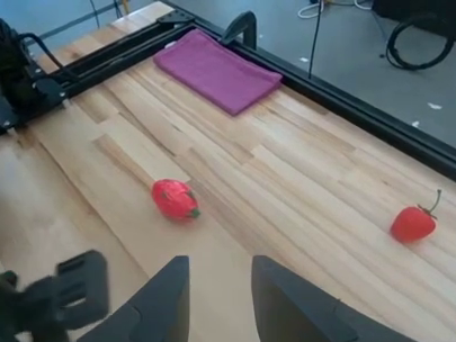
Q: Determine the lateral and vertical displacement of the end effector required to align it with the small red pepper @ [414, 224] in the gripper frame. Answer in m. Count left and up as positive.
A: (-0.249, -0.115)
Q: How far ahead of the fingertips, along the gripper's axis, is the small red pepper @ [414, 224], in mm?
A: 291
